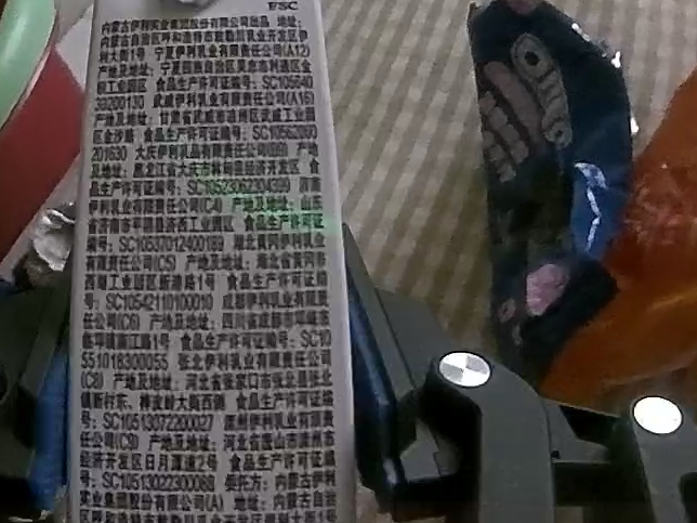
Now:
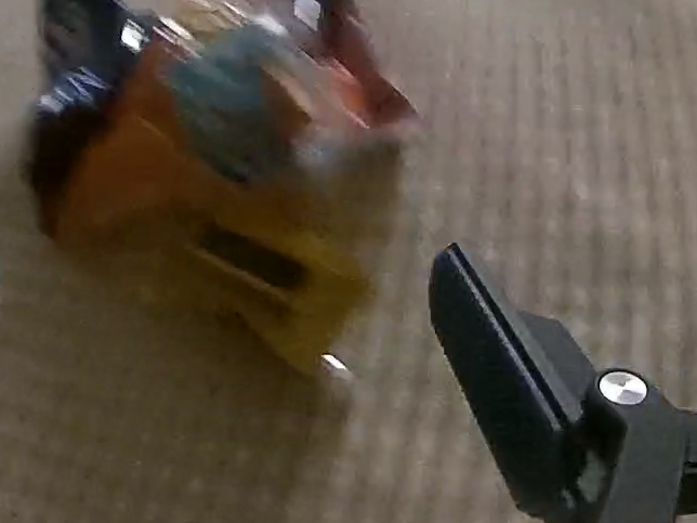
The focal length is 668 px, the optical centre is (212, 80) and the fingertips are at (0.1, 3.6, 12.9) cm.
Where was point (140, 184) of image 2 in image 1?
[681, 348]
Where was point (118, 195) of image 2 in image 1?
[648, 359]
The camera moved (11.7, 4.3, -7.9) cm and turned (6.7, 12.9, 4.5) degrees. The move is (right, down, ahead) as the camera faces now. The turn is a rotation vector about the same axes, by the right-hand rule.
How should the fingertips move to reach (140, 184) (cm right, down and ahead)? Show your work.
Match in image 1: (681, 348)
Lens distortion: too large to triangulate
Depth ~ 20.9 cm
Right of the camera = (x - centre x) * depth / focal length = (140 - 212) * 20.9 / 668 = -2.3 cm
Down from the camera = (y - centre y) * depth / focal length = (184 - 80) * 20.9 / 668 = 3.3 cm
Offset = (right, down, depth) - fingertips = (-2.3, 3.3, 20.9) - (0.1, 3.6, 12.9) = (-2.4, -0.3, 8.0) cm
Between the fingers? no
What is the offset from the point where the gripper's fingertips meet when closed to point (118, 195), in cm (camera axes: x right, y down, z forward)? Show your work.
Match in image 1: (648, 359)
Lens distortion: too large to triangulate
Depth ~ 21.8 cm
Right of the camera = (x - centre x) * depth / focal length = (118 - 212) * 21.8 / 668 = -3.1 cm
Down from the camera = (y - centre y) * depth / focal length = (195 - 80) * 21.8 / 668 = 3.8 cm
Offset = (right, down, depth) - fingertips = (-3.1, 3.8, 21.8) - (0.1, 3.6, 12.9) = (-3.2, 0.2, 8.9) cm
Between the fingers? no
